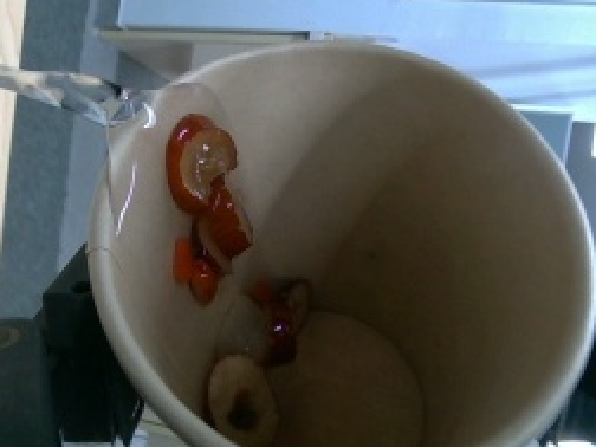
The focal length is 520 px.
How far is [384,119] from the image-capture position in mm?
105

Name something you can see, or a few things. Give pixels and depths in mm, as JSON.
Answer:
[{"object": "tipped paper cup", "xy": [339, 263], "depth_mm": 145}]

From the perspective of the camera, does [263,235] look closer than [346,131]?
No

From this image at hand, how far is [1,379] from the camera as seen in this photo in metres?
0.058

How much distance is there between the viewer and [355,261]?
142mm

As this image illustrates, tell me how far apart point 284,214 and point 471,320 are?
0.051 meters

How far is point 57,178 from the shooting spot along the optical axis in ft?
4.722

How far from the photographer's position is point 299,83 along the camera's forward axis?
98 mm

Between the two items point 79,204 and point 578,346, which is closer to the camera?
point 578,346

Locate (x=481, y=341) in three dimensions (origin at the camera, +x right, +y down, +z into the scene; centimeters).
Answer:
(3.3, 2.2, 9.7)

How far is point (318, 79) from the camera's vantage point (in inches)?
3.86

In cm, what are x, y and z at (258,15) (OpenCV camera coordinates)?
(-11.4, -60.5, 146.3)

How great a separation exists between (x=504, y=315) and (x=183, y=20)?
5.202ft

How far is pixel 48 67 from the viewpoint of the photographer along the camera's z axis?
4.403 feet

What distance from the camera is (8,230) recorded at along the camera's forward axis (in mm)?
1271

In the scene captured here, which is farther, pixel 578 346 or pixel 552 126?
pixel 552 126

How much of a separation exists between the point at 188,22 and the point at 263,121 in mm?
1543

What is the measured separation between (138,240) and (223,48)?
60.21 inches
